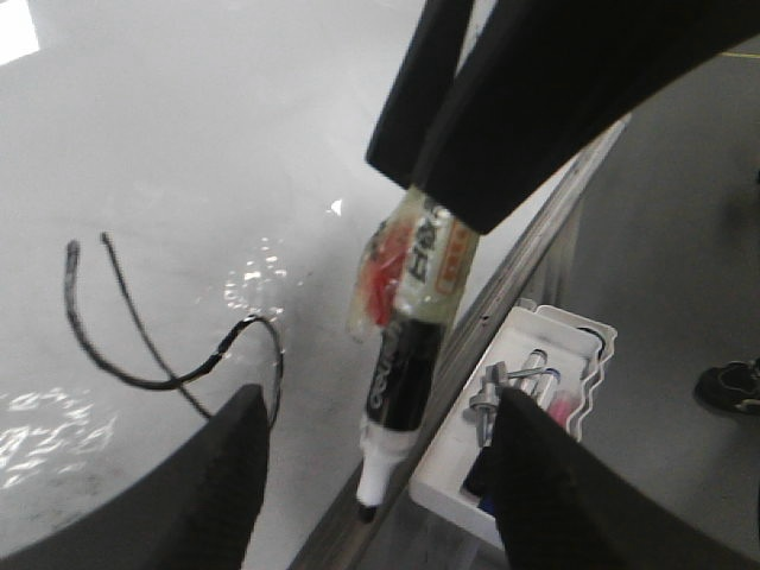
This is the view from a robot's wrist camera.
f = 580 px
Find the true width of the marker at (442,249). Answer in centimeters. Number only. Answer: 1.2
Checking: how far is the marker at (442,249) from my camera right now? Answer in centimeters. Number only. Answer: 12.7
